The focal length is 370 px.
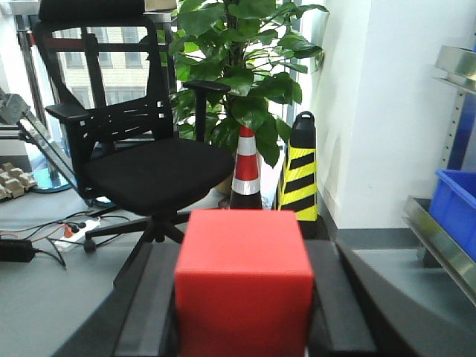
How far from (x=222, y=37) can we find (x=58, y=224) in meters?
1.25

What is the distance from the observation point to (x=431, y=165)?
1.48 meters

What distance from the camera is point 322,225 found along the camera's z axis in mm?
1791

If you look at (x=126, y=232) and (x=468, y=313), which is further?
(x=126, y=232)

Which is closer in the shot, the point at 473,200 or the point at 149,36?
the point at 473,200

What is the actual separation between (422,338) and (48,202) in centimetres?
236.0

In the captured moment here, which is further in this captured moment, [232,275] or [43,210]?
[43,210]

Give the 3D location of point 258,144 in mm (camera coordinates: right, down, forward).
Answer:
(108, -111, 1884)

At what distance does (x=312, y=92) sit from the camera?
2.04 m

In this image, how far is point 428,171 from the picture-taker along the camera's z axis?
4.917 feet

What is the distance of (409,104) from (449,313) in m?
0.78

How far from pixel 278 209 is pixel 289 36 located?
3.195 ft

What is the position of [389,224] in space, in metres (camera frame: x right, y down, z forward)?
(0.660, 0.258, 1.614)

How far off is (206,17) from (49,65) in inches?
25.29

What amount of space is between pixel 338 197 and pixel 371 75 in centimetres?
54.6

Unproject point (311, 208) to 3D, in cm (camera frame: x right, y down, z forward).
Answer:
(33.3, 19.6, 165.6)

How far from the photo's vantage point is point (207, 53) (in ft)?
5.44

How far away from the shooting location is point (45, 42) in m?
1.38

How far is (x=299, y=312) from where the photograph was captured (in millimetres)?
81

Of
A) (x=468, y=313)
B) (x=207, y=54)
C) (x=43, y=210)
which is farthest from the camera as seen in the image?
(x=43, y=210)

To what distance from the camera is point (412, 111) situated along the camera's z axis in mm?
1408

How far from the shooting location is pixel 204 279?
0.08 metres

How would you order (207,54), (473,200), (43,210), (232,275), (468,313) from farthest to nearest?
1. (43,210)
2. (207,54)
3. (468,313)
4. (473,200)
5. (232,275)
